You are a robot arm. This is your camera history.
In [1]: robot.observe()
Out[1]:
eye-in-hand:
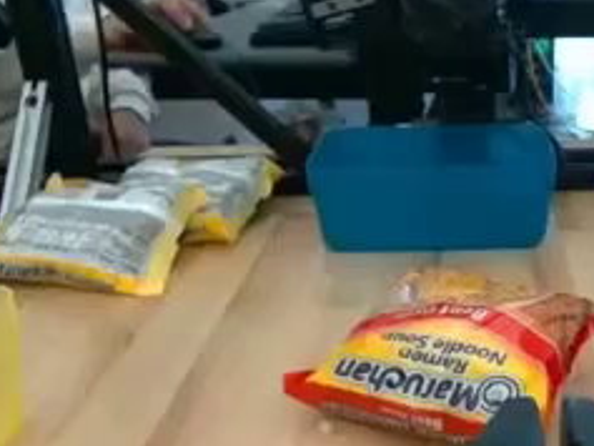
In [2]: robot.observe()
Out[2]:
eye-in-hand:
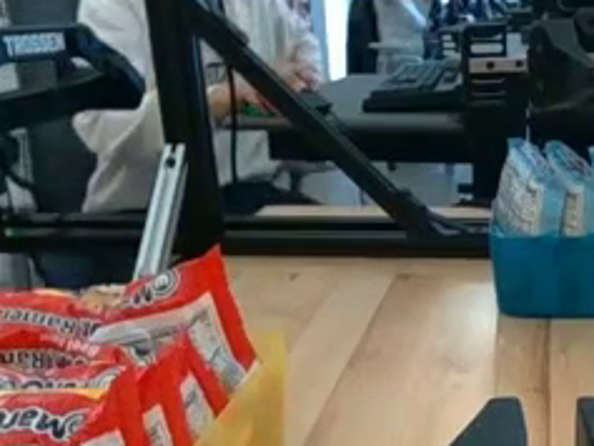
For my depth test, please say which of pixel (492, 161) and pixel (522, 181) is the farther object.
pixel (492, 161)
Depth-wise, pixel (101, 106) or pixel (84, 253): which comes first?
pixel (84, 253)
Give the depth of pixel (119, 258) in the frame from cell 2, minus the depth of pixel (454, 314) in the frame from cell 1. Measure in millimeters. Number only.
461
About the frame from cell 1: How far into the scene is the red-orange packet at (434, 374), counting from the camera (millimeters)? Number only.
366
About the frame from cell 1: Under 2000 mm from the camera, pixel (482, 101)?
yep
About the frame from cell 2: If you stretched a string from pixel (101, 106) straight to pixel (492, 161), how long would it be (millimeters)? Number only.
489
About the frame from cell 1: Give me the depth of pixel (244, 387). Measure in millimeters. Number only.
450
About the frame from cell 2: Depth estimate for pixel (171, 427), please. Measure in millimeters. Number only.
331
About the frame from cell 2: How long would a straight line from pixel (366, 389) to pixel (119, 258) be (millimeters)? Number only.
416
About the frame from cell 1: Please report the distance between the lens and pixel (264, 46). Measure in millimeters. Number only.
1220
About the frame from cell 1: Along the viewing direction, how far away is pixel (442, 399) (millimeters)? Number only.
351
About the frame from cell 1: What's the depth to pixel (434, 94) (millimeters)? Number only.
724
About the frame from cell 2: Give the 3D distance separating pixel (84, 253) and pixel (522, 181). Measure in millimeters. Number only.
472
